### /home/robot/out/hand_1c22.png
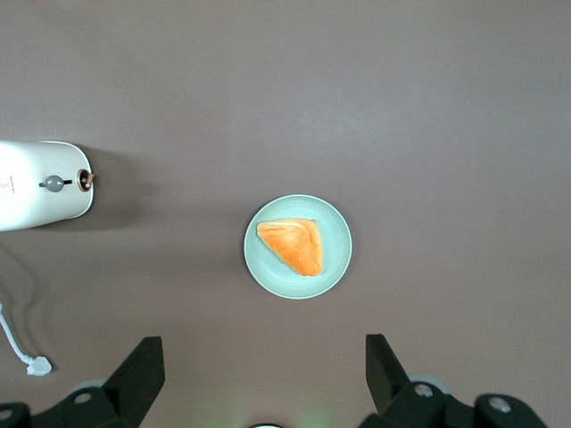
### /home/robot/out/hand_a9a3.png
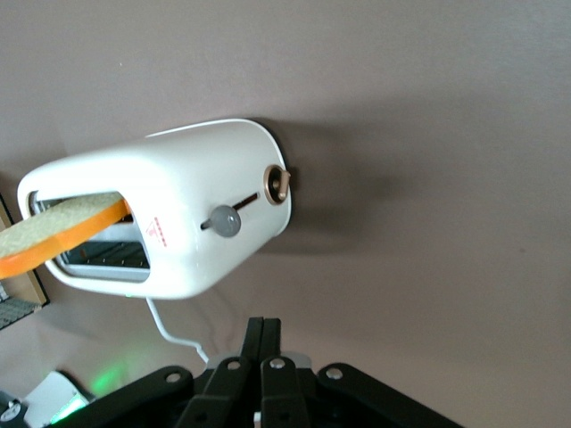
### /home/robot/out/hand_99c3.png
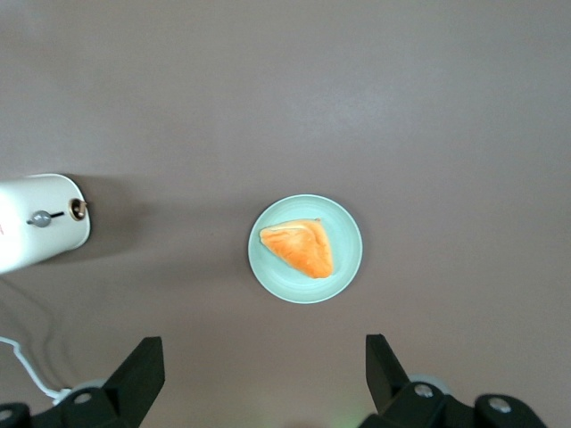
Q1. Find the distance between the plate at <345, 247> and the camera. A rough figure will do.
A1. ~62 cm

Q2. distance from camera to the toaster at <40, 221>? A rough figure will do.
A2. ~47 cm

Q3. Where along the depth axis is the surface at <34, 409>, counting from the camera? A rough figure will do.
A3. ~69 cm

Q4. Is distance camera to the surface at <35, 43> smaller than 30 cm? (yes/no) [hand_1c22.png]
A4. No

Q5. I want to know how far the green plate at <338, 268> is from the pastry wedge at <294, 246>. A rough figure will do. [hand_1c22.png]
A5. ~10 cm

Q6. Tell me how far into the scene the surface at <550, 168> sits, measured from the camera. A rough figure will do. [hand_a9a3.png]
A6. ~27 cm

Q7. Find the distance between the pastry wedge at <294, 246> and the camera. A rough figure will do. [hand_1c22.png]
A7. ~62 cm

